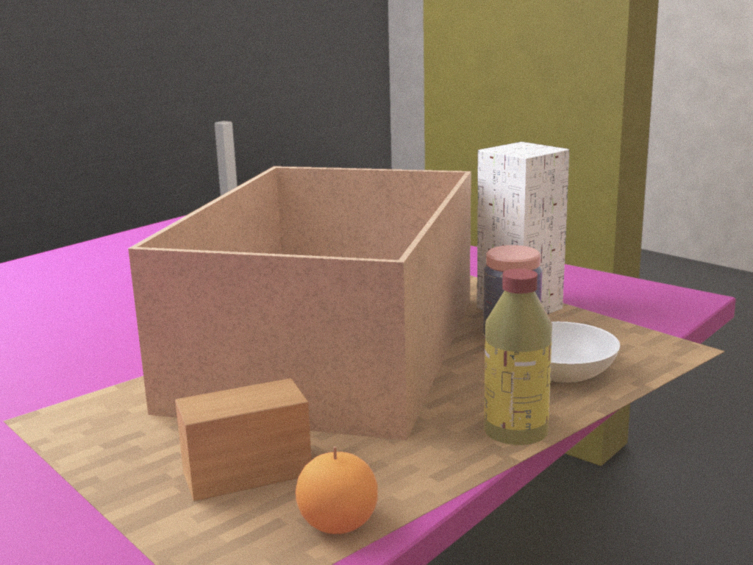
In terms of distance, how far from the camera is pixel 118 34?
3.848 metres

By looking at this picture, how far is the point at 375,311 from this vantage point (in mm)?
780

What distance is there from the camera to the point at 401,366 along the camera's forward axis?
0.790 m

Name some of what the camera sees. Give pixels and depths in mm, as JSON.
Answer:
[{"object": "block", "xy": [243, 438], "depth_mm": 726}]

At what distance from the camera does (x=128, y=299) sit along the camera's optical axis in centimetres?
120.5

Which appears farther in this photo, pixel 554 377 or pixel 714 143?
pixel 714 143

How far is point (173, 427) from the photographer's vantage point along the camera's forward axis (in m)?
0.850

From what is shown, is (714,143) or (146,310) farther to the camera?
(714,143)

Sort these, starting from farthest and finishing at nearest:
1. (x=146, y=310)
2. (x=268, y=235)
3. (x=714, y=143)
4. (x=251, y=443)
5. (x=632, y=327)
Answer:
(x=714, y=143), (x=268, y=235), (x=632, y=327), (x=146, y=310), (x=251, y=443)

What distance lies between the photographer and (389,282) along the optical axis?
76.8 centimetres

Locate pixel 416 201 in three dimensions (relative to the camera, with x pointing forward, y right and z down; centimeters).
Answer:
(113.0, 5.1, -10.2)

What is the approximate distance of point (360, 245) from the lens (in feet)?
3.833

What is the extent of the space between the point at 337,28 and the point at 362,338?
4.123 metres

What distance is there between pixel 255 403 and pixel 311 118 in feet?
13.348

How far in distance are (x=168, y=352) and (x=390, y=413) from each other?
0.219 meters

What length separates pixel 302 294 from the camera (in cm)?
79.2

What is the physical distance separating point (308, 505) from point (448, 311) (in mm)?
392

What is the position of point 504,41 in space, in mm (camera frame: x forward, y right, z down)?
(2151, 309, -580)
